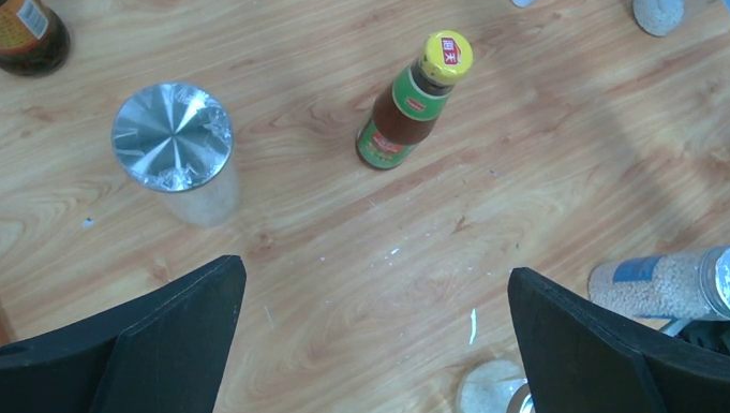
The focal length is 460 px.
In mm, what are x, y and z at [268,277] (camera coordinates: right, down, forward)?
(-87, 64, 422)

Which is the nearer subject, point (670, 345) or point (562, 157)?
point (670, 345)

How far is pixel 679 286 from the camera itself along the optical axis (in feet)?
1.23

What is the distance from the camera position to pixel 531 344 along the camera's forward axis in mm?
122

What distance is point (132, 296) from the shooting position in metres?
0.40

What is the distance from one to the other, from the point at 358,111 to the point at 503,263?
21.5 cm

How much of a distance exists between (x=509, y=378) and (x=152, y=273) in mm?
324

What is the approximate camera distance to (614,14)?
0.57 meters

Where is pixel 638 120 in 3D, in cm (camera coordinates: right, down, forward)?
(32.9, -10.3, 54.6)

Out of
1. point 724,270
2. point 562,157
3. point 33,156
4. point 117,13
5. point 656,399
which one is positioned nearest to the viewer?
point 656,399

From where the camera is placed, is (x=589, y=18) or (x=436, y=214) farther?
(x=589, y=18)

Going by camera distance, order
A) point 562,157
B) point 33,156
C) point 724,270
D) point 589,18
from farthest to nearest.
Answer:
point 589,18 > point 562,157 > point 33,156 > point 724,270

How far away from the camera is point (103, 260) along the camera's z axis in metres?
0.40

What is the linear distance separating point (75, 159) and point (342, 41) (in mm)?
276

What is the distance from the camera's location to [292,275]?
1.399ft

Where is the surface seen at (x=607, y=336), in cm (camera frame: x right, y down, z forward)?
(4.5, 2.4, 8.4)

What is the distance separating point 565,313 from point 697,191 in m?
0.57

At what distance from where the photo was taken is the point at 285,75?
46.5 cm

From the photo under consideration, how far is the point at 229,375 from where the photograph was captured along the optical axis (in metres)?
0.40

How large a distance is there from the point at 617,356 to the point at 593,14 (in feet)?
1.98

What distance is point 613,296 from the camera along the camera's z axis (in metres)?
0.45

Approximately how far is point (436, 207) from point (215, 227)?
214mm

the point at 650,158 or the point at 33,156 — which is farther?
the point at 650,158
